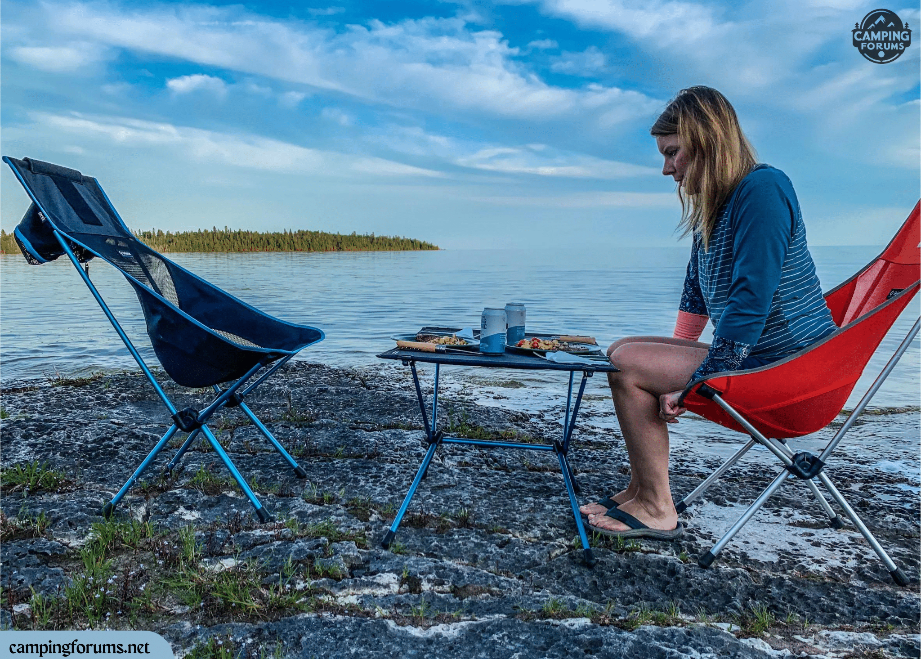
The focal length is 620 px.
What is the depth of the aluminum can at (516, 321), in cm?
263.7
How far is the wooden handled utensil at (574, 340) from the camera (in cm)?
275.6
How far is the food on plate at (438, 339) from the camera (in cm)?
254.5
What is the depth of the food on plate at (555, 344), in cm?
252.9
